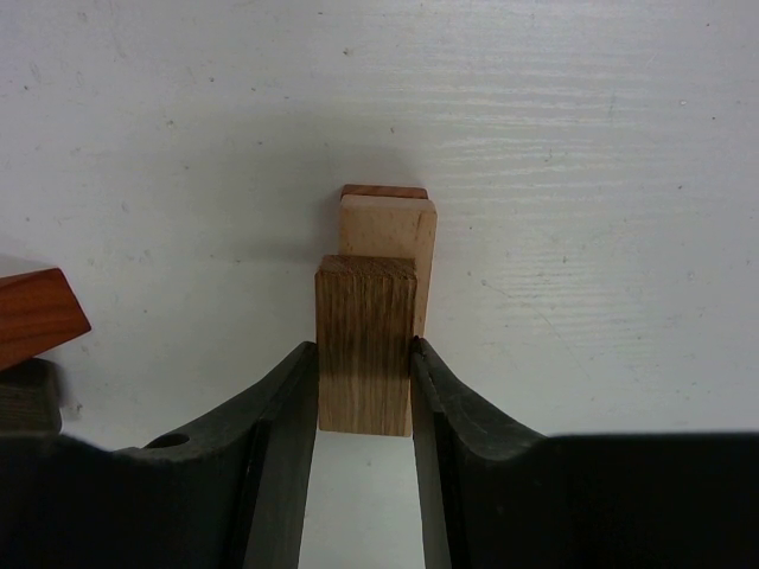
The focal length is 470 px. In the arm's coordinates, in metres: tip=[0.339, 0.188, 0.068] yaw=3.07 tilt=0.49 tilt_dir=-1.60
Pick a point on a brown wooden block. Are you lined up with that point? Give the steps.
Brown wooden block: pixel (367, 344)
Spot straight below the gripper: (365, 348)
Gap right in the image ≈ 0.002 m
Gap up in the image ≈ 0.005 m
Image right, in the arm's axes = (cos(yaw), sin(yaw)) = (cos(3.07), sin(3.07)) = (-0.997, 0.072)
Image up, in the arm's axes = (-sin(yaw), cos(yaw)) = (-0.072, -0.997)
Move = gap right × image right + gap up × image up = 0.002 × (-0.997, 0.072) + 0.005 × (-0.072, -0.997) = (-0.002, -0.005) m
Goal = tip + move = (0.339, 0.188) + (-0.002, -0.005) = (0.337, 0.183) m
Distance to move = √((-0.002)² + (-0.005)²) = 0.005 m
Lined up (within 0.02 m)? 0.005 < 0.02, so yes
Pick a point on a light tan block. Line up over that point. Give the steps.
Light tan block: pixel (397, 231)
Spot straight below the gripper: (365, 348)
Gap right in the image ≈ 0.010 m
Gap up in the image ≈ 0.036 m
Image right, in the arm's axes = (cos(yaw), sin(yaw)) = (cos(3.07), sin(3.07)) = (-0.997, 0.072)
Image up, in the arm's axes = (-sin(yaw), cos(yaw)) = (-0.072, -0.997)
Move = gap right × image right + gap up × image up = 0.010 × (-0.997, 0.072) + 0.036 × (-0.072, -0.997) = (-0.013, -0.035) m
Goal = tip + move = (0.339, 0.188) + (-0.013, -0.035) = (0.326, 0.153) m
Distance to move = √((-0.013)² + (-0.035)²) = 0.037 m
Lined up before moving (within 0.02 m)? 0.037 ≥ 0.02, so no
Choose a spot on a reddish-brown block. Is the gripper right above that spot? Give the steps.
Reddish-brown block: pixel (383, 191)
Spot straight below the gripper: (365, 348)
Gap right in the image ≈ 0.006 m
Gap up in the image ≈ 0.044 m
Image right, in the arm's axes = (cos(yaw), sin(yaw)) = (cos(3.07), sin(3.07)) = (-0.997, 0.072)
Image up, in the arm's axes = (-sin(yaw), cos(yaw)) = (-0.072, -0.997)
Move = gap right × image right + gap up × image up = 0.006 × (-0.997, 0.072) + 0.044 × (-0.072, -0.997) = (-0.009, -0.043) m
Goal = tip + move = (0.339, 0.188) + (-0.009, -0.043) = (0.330, 0.145) m
Distance to move = √((-0.009)² + (-0.043)²) = 0.044 m
Lined up (within 0.02 m)? 0.044 ≥ 0.02, so no
